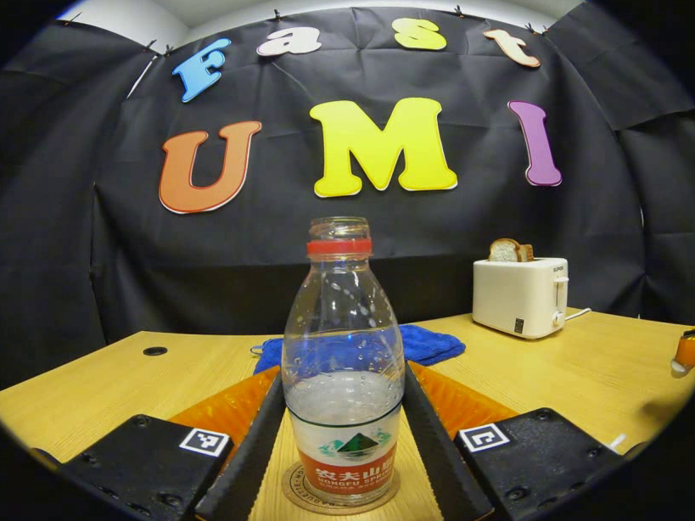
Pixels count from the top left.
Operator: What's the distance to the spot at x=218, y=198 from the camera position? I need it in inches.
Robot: ~21.7in
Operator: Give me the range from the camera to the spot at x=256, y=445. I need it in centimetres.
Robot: ~7.1cm
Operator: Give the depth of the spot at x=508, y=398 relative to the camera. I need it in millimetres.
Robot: ~228mm
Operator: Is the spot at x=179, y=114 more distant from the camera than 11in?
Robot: yes
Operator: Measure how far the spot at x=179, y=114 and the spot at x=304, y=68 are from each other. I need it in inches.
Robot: ~15.7in
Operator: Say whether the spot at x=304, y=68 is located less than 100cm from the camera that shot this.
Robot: yes
